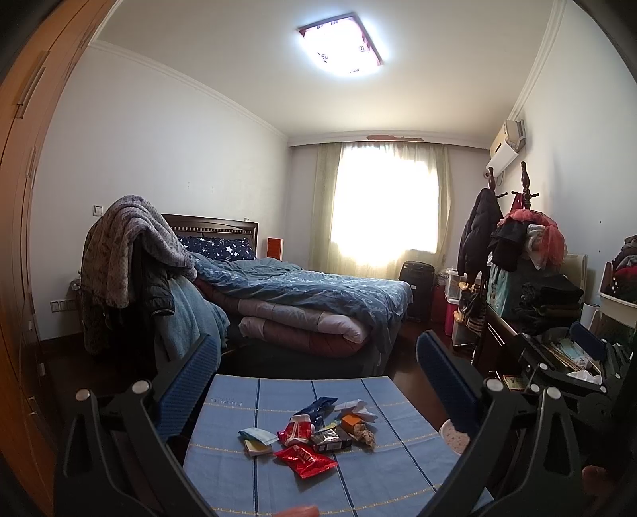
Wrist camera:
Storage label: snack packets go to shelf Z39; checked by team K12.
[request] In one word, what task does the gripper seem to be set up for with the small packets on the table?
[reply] Sorting
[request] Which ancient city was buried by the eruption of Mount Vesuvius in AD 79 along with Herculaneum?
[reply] The city of Pompeii was buried along with Herculaneum.
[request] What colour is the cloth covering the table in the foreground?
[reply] The tablecloth is blue.
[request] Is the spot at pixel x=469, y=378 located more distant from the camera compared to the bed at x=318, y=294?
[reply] Nope
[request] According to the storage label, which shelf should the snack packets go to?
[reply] Shelf Z39
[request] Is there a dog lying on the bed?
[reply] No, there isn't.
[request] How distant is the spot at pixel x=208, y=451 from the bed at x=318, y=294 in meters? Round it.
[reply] 0.7
